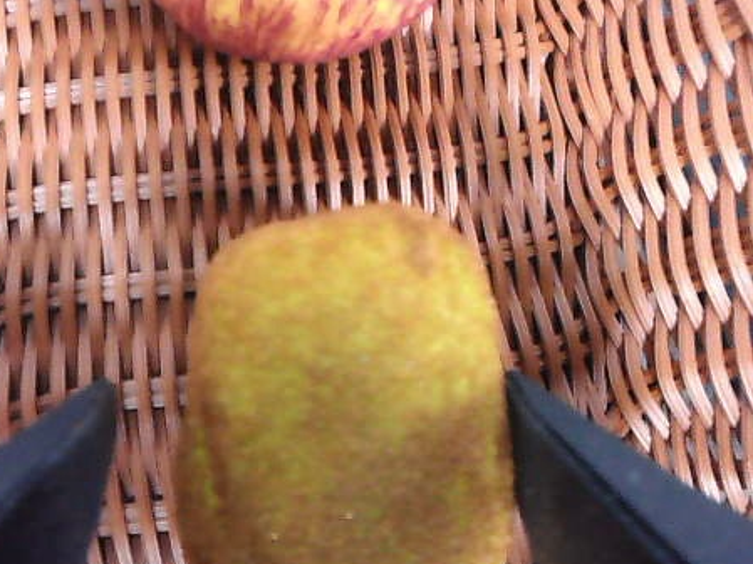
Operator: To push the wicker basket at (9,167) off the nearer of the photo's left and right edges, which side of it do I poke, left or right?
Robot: right
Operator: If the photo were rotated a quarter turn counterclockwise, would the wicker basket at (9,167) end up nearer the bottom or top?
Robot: bottom
